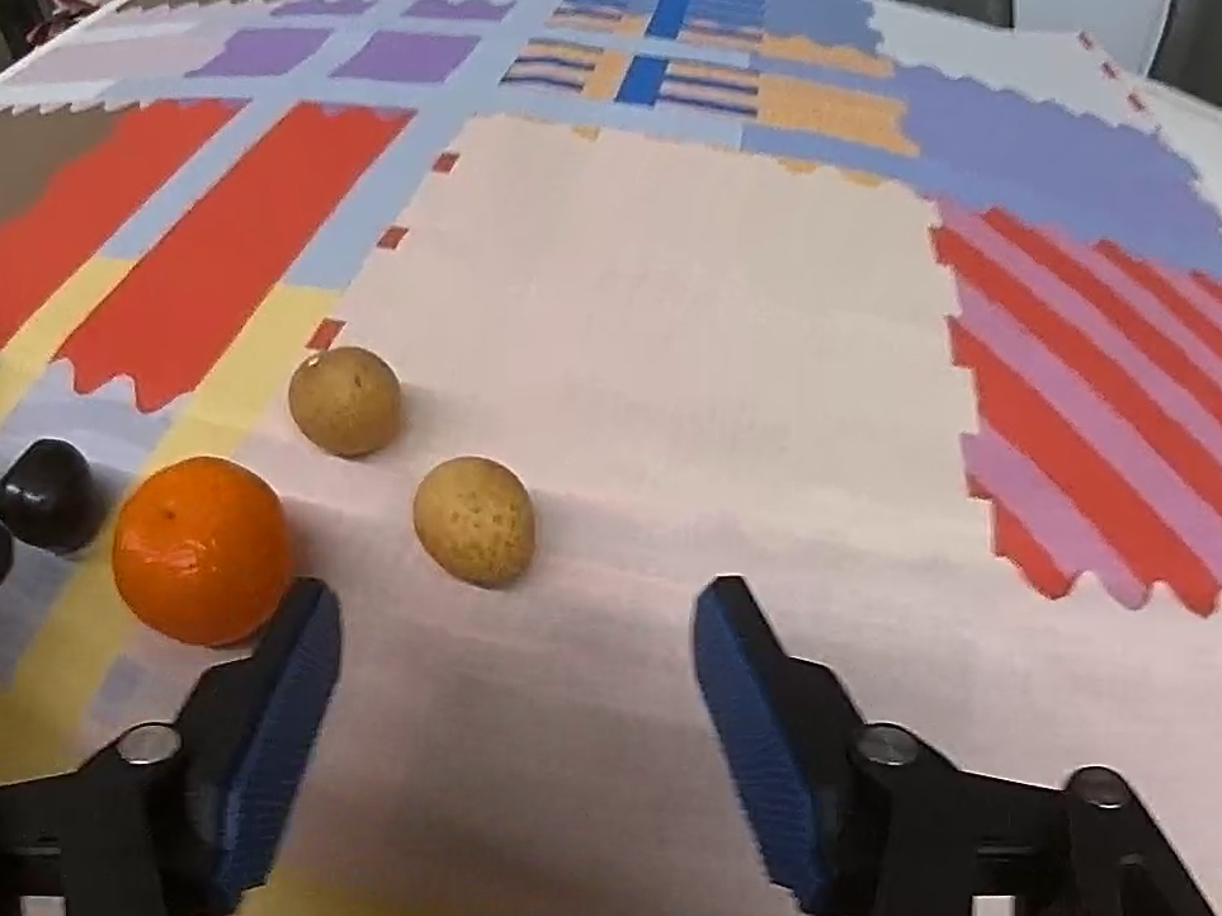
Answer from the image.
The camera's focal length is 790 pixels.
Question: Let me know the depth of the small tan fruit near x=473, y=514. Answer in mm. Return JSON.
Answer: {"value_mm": 156}

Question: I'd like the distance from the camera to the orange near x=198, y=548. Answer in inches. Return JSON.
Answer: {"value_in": 5.4}

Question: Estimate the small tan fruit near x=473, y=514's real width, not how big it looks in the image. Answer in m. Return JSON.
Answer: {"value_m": 0.025}

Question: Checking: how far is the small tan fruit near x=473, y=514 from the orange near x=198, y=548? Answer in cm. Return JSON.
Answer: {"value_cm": 5.5}

